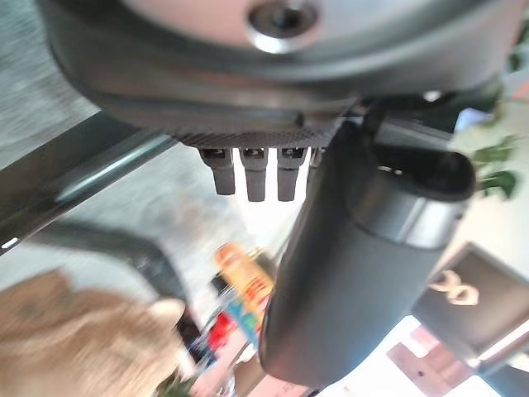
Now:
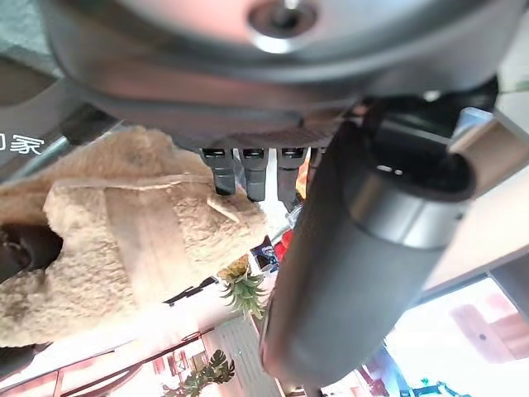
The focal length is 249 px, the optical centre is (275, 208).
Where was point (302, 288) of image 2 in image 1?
on the gripper
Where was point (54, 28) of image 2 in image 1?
on the gripper
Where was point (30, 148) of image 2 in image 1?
out of view
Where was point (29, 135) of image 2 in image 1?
out of view
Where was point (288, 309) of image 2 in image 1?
on the gripper
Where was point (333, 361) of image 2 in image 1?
on the gripper
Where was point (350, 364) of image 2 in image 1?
on the gripper
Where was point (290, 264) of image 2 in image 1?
on the gripper
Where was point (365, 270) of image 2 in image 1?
on the gripper
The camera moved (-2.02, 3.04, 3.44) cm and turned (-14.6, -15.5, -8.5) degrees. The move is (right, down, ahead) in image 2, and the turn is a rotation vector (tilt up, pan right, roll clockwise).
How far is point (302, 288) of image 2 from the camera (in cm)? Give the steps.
Same point in image 1: it moves with the camera, so can't triangulate
Estimated depth ≈ 6.6 cm
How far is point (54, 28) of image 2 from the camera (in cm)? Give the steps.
Same point in image 1: it moves with the camera, so can't triangulate
Estimated depth ≈ 4.4 cm
